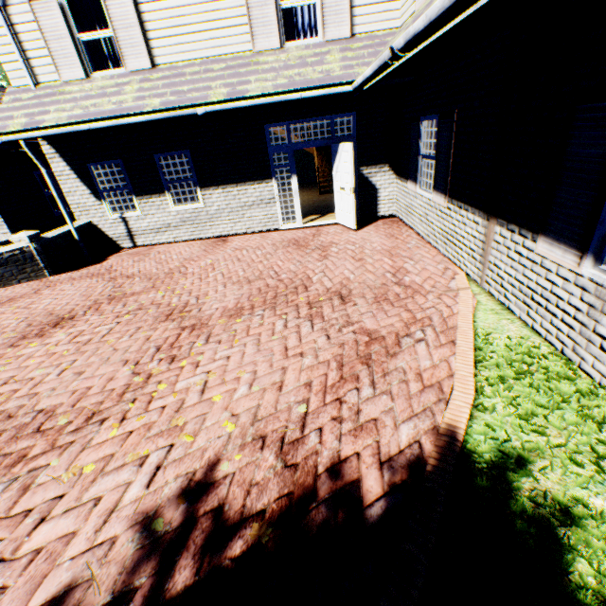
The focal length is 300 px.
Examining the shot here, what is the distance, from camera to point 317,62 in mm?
7227

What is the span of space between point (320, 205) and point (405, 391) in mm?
10081

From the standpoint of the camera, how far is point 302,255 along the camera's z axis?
7500mm

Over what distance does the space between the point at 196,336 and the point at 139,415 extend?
1.51 meters

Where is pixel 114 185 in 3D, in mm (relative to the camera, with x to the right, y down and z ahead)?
(-5830, -3638, 9352)

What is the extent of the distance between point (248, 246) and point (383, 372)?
6.26m

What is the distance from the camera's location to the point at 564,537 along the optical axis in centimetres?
200

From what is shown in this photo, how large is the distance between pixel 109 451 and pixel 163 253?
7.22 meters

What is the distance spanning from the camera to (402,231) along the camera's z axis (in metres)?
8.34

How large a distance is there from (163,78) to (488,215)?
815 centimetres

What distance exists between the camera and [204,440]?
2.84m

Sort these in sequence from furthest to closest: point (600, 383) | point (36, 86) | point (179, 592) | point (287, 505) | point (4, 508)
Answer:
1. point (36, 86)
2. point (600, 383)
3. point (4, 508)
4. point (287, 505)
5. point (179, 592)

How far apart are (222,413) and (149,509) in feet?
3.22

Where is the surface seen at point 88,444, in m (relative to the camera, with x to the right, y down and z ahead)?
(-2.07, 1.36, 2.92)

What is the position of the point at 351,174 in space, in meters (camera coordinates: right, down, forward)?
(1.29, -3.39, 8.00)

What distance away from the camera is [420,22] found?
9.41 ft

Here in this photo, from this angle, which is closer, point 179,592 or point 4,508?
point 179,592

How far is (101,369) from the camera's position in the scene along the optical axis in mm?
3992

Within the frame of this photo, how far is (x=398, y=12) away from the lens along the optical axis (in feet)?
23.9

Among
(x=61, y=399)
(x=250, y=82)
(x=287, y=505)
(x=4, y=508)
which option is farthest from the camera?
(x=250, y=82)

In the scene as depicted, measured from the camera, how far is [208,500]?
2344mm

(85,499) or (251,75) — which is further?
(251,75)

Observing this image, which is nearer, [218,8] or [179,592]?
[179,592]
